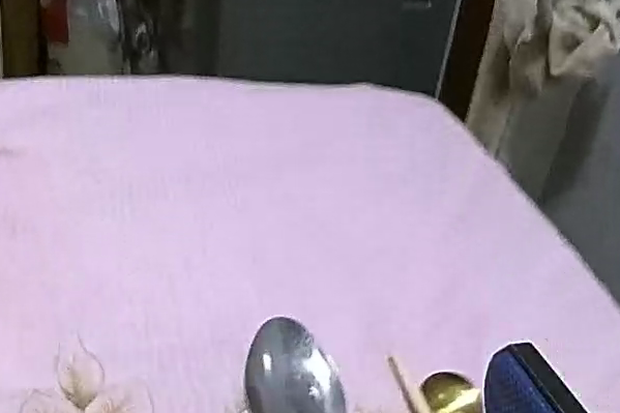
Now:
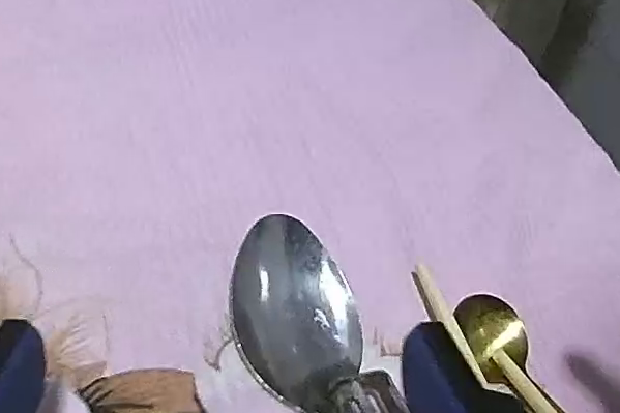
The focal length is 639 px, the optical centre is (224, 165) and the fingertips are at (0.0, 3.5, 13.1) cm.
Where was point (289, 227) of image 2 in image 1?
[288, 326]
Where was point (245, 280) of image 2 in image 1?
[254, 365]
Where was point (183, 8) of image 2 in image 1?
[209, 156]
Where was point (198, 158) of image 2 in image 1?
[220, 277]
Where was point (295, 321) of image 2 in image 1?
[293, 394]
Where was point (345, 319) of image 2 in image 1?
[330, 391]
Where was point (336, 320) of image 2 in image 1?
[324, 392]
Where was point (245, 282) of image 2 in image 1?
[255, 366]
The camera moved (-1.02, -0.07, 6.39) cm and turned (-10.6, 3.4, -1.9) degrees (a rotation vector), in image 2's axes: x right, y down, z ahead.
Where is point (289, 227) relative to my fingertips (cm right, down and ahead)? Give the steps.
Match in image 1: (288, 326)
Lens distortion: small
Corrected for the turn = (288, 326) rotated by (10.6, -3.4, 1.9) degrees = (245, 205)
Parallax in x = 245 - 289 = -44 px
Pixels from centre = 245 - 224 = 21 px
Depth = (focal length * move right - pixels from centre * move ahead) / parallax = (639 * (-1.02) - 21 * 6.39) / (-44) = (-651.78 - 134.19) / (-44) = -785.97 / (-44) = 17.9 cm
Right of the camera = (x - centre x) * depth / focal length = (289 - 224) * 17.9 / 639 = 1.8 cm
Down from the camera = (y - centre y) * depth / focal length = (227 - 165) * 17.9 / 639 = 1.7 cm
Offset = (right, down, depth) - fingertips = (1.8, 1.7, 17.9) - (0.0, 3.5, 13.1) = (1.8, -1.8, 4.8) cm
If I closed now, would that point be between the fingertips? no
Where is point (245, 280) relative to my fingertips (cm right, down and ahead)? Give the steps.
Match in image 1: (254, 365)
Lens distortion: too large to triangulate
Depth ≈ 17.2 cm
Right of the camera = (x - centre x) * depth / focal length = (245 - 224) * 17.2 / 639 = 0.6 cm
Down from the camera = (y - centre y) * depth / focal length = (280 - 165) * 17.2 / 639 = 3.1 cm
Offset = (right, down, depth) - fingertips = (0.6, 3.1, 17.2) - (0.0, 3.5, 13.1) = (0.6, -0.4, 4.1) cm
If I closed now, would that point be between the fingertips? no
